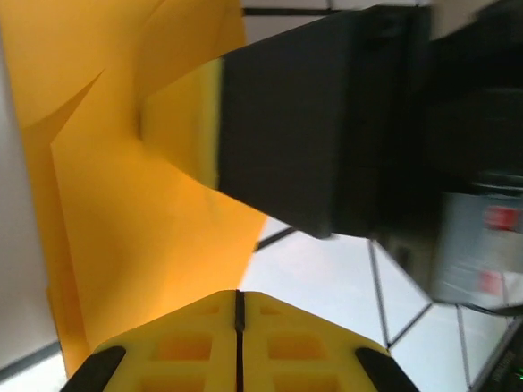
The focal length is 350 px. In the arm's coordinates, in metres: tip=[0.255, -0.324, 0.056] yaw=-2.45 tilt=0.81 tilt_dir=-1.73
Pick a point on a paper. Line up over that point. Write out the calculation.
Paper: at (129, 212)
Going straight down, the gripper lands at: (164, 276)
Offset right in the image ≈ -0.014 m
Offset up in the image ≈ 0.024 m
Image right, in the arm's axes = (cos(yaw), sin(yaw)) = (cos(-2.45), sin(-2.45)) = (-0.770, -0.638)
Image up, in the arm's axes = (-sin(yaw), cos(yaw)) = (0.638, -0.770)
Move = offset right × image right + offset up × image up = -0.014 × (-0.770, -0.638) + 0.024 × (0.638, -0.770) = (0.026, -0.010) m
Target = tip + move = (0.255, -0.324) + (0.026, -0.010) = (0.281, -0.334) m
Distance to move = √(0.026² + (-0.010)²) = 0.028 m
Lined up before moving (within 0.02 m)? 0.028 ≥ 0.02, so no
